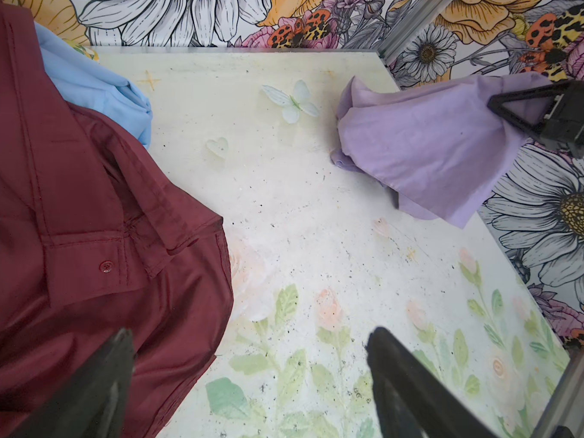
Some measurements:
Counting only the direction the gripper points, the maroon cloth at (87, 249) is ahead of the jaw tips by 14.4 centimetres.
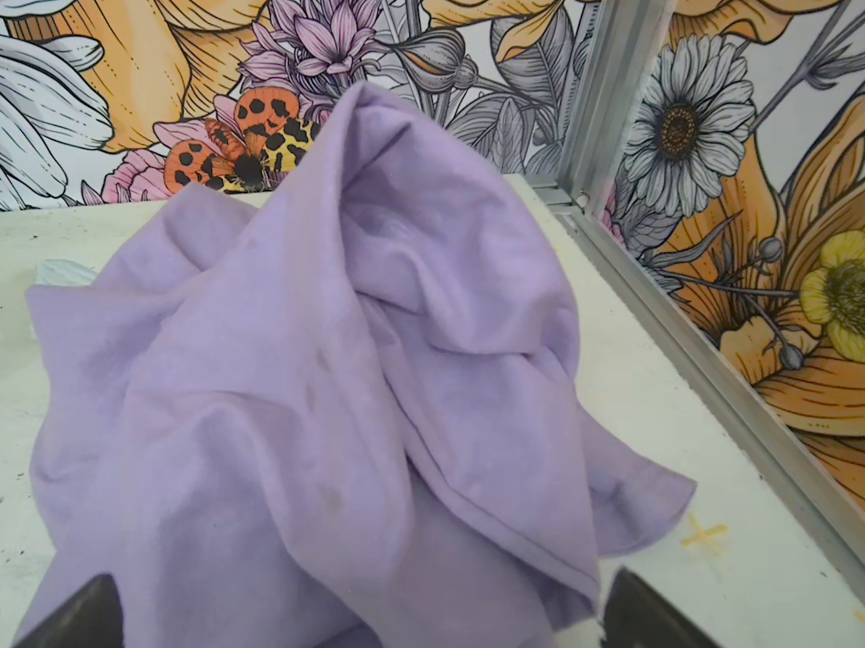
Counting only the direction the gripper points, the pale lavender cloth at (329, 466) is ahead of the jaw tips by 5.7 centimetres.
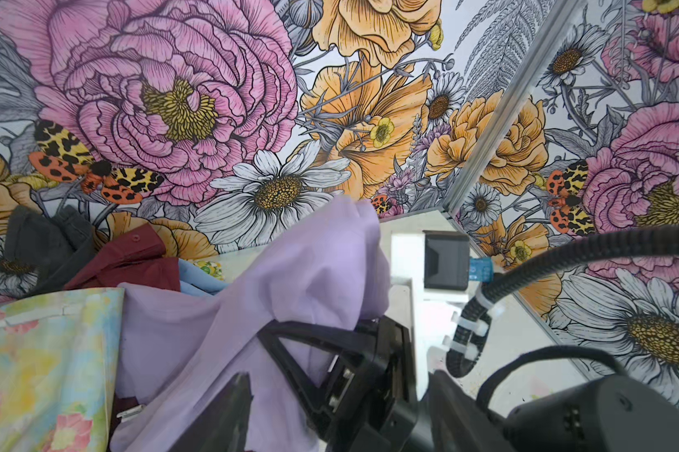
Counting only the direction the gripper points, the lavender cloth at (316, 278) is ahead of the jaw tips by 9.0 centimetres.
